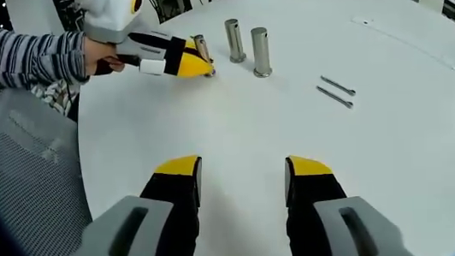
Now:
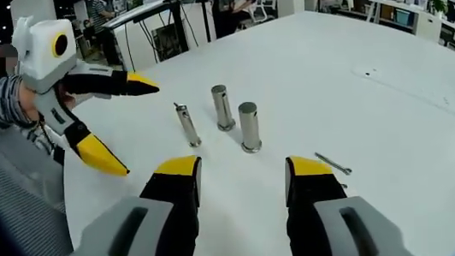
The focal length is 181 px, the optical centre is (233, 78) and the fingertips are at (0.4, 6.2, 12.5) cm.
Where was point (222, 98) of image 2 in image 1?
[235, 29]
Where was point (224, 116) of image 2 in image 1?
[236, 48]
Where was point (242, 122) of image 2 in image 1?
[254, 45]
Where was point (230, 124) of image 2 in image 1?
[241, 57]
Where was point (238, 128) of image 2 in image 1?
[250, 56]
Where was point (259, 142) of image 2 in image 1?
[270, 69]
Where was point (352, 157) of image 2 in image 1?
[355, 83]
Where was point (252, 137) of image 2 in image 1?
[263, 61]
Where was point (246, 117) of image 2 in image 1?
[258, 38]
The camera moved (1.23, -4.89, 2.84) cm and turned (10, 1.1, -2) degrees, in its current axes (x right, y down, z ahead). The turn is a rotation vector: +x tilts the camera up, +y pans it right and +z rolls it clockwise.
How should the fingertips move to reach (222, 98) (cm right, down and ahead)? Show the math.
In image 1: (235, 29)
Lens distortion: small
With the camera's turn undone = (235, 29) rotated by (-10, -1.1, 2) degrees = (233, 62)
Disparity in y = 62 - 98 = -36 px
Pixels from centre = 62 - 78 = -16 px
Depth = (focal length · move down - pixels from centre · move ahead) / disparity = (181 · (-4.89) - (-16) · 2.84) / (-36) = (-885.09 - (-45.44)) / (-36) = -839.65 / (-36) = 23.3 cm
Right of the camera = (x - centre x) · depth / focal length = (222 - 233) · 23.3 / 181 = -1.4 cm
Down from the camera = (y - centre y) · depth / focal length = (98 - 78) · 23.3 / 181 = 2.6 cm
Offset = (right, down, depth) - fingertips = (-1.4, 2.6, 23.3) - (0.4, 6.2, 12.5) = (-1.8, -3.6, 10.8) cm
If I closed now, would that point be between the fingertips? no
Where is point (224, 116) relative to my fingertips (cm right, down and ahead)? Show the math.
In image 1: (236, 48)
Lens distortion: small
With the camera's turn undone = (236, 48) rotated by (-10, -1.1, 2) degrees = (233, 80)
Disparity in y = 80 - 116 = -36 px
Pixels from centre = 80 - 78 = 2 px
Depth = (focal length · move down - pixels from centre · move ahead) / disparity = (181 · (-4.89) - 2 · 2.84) / (-36) = (-885.09 - 5.68) / (-36) = -890.77 / (-36) = 24.7 cm
Right of the camera ≈ -1.2 cm
Down from the camera ≈ 5.4 cm
Offset = (right, down, depth) - fingertips = (-1.2, 5.4, 24.7) - (0.4, 6.2, 12.5) = (-1.6, -0.8, 12.2) cm
If I closed now, would that point be between the fingertips? no
